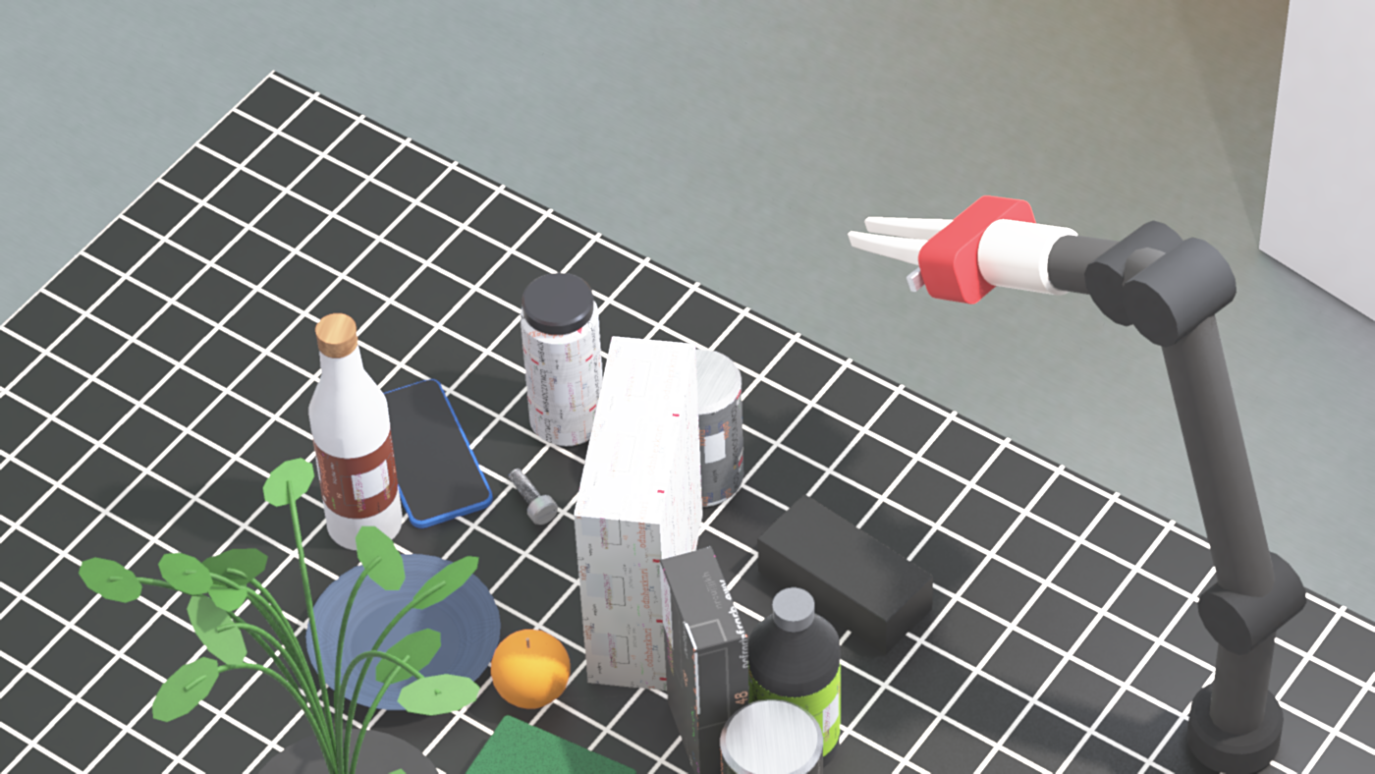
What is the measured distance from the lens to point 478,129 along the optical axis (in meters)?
4.48

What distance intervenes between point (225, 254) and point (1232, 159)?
156.8 cm

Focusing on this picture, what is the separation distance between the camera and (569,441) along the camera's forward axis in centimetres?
307.5

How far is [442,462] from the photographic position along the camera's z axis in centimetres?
306.9

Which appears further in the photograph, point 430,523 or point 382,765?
point 430,523

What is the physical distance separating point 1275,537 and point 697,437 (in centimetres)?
126.9

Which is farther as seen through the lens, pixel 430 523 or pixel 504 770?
pixel 430 523

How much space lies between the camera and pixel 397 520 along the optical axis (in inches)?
119.07

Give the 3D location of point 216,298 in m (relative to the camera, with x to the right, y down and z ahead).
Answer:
(-0.393, -0.074, 3.202)

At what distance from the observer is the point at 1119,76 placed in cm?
451.1

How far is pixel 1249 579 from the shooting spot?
2716mm

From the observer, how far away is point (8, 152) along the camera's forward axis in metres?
4.48

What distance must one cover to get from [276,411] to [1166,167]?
5.218 ft

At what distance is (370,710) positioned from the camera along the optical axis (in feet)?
8.75

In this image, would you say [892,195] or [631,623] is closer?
[631,623]

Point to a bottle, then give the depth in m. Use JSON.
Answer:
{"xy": [352, 439], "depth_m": 2.920}

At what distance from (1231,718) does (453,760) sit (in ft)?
1.91

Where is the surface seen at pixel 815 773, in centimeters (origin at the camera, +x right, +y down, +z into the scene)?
(9.2, 27.8, 276.0)
